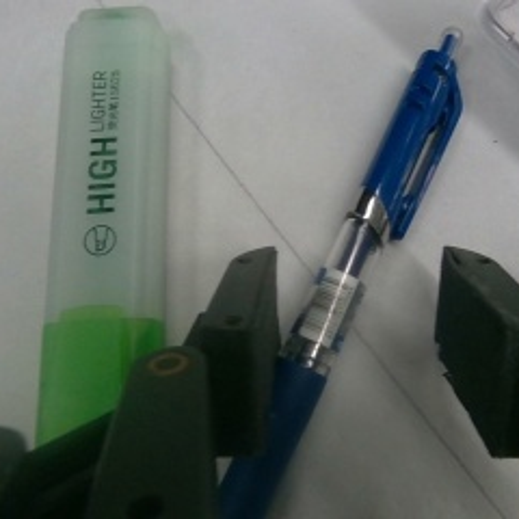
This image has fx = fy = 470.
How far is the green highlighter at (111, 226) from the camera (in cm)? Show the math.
Physical span ≈ 2.4 cm
Opposite edges: (52, 223), (164, 230)
Apparent span = √((164 − 52)² + (230 − 223)²) = 112 px
Distance from the camera = focal length × physical span ÷ apparent span = 470 × 2.4 ÷ 112 = 10.1 cm
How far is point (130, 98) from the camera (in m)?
0.11
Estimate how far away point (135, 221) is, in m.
0.10
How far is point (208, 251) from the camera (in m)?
0.12
